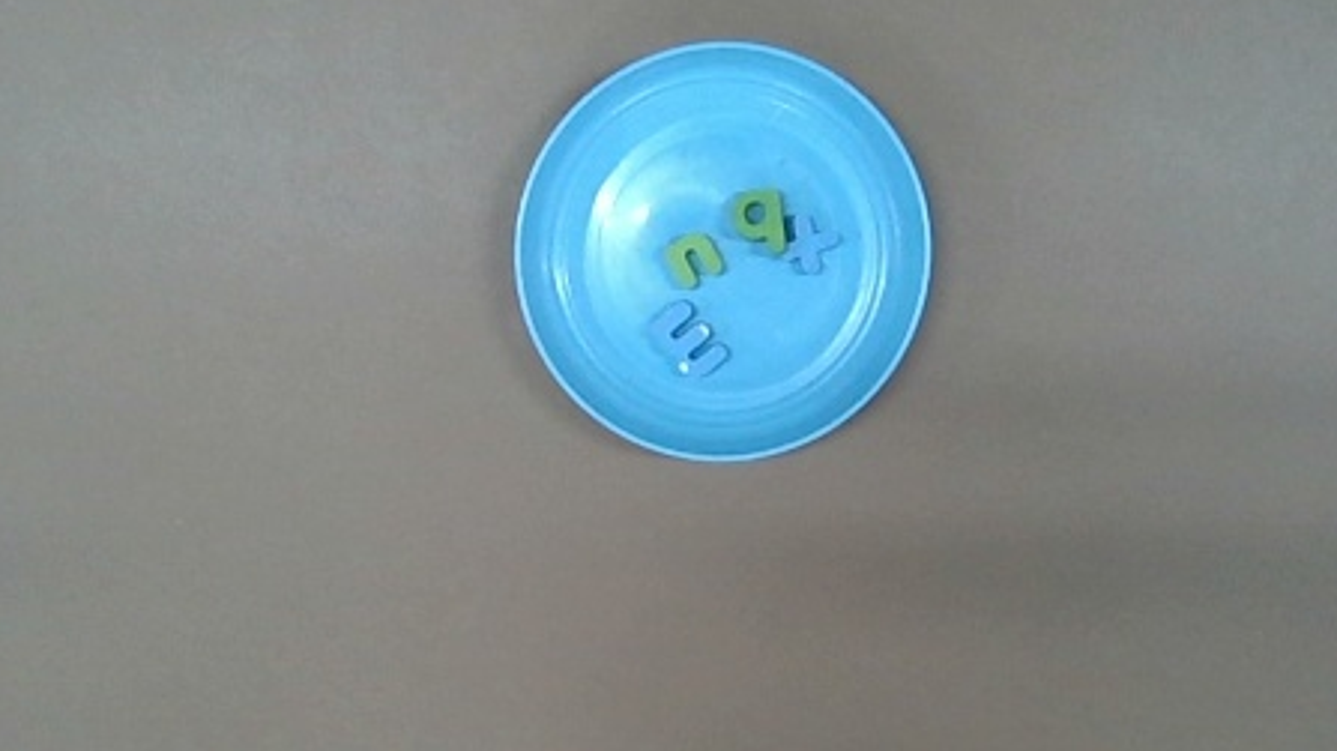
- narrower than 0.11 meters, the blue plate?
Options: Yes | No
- No
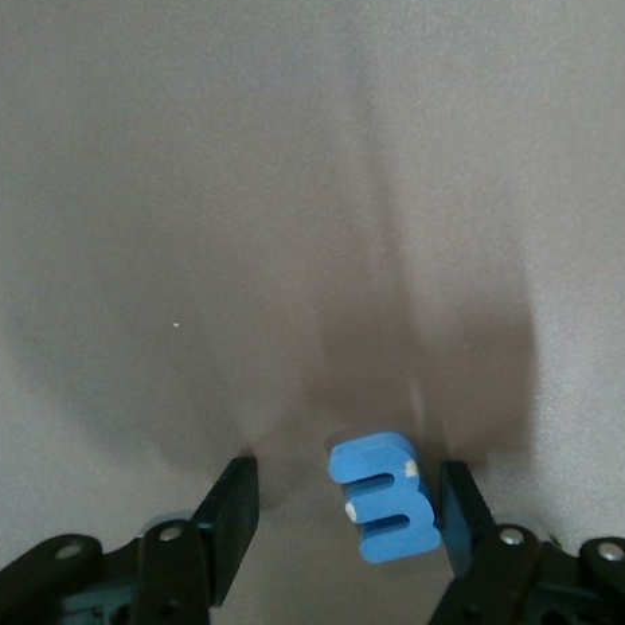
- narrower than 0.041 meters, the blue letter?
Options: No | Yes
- Yes
